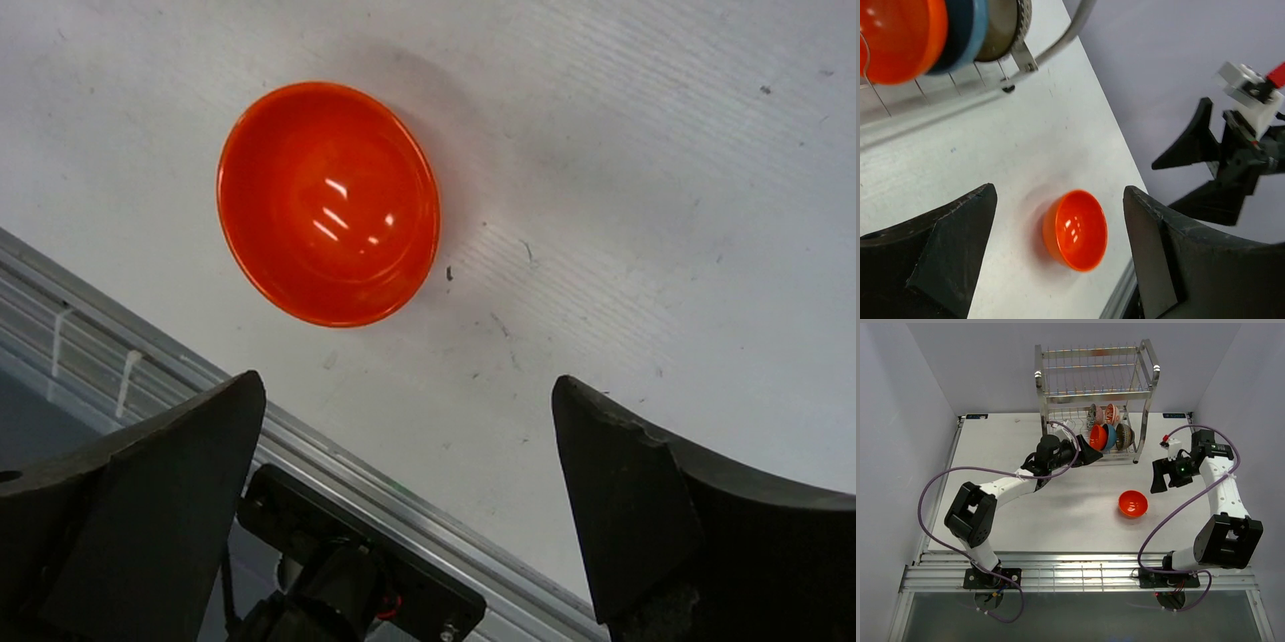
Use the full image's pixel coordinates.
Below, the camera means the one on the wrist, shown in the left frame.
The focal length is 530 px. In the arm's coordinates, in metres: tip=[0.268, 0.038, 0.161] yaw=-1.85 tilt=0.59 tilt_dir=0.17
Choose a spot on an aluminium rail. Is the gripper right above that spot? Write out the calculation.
Aluminium rail: pixel (401, 495)
Spot straight below the gripper: (495, 266)
Offset right in the image ≈ -0.060 m
Offset up in the image ≈ -0.171 m
Image right, in the arm's axes = (cos(yaw), sin(yaw)) = (cos(-1.85), sin(-1.85)) = (-0.276, -0.961)
Image up, in the arm's axes = (-sin(yaw), cos(yaw)) = (0.961, -0.276)
Move = offset right × image right + offset up × image up = -0.060 × (-0.276, -0.961) + (-0.171) × (0.961, -0.276) = (-0.148, 0.105) m
Target = tip + move = (0.268, 0.038) + (-0.148, 0.105) = (0.120, 0.143) m
Length of the move = √((-0.148)² + 0.105²) = 0.181 m
Lined up (within 0.02 m)? 0.181 ≥ 0.02, so no
